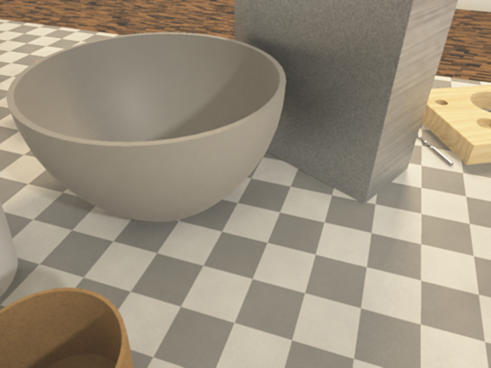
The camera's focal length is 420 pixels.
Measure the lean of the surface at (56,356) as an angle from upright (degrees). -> about 7°
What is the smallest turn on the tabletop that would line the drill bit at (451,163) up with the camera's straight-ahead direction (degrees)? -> about 16°
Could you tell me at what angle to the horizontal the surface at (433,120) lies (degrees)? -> about 90°
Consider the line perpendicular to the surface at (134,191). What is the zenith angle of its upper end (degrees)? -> about 72°
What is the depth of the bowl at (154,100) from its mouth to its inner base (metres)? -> about 0.075 meters
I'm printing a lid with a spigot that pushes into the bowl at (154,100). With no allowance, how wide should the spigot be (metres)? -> about 0.139 meters
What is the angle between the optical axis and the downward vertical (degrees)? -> about 53°
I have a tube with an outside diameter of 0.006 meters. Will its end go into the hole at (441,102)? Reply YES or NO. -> YES
